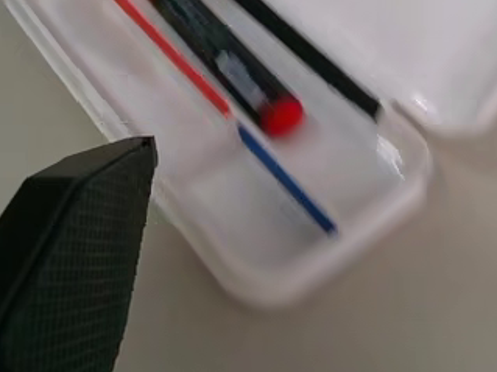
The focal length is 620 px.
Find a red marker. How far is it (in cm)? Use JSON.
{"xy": [253, 84], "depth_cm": 23.7}
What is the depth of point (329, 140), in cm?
24.0
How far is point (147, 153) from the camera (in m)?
0.099
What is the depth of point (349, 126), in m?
0.245
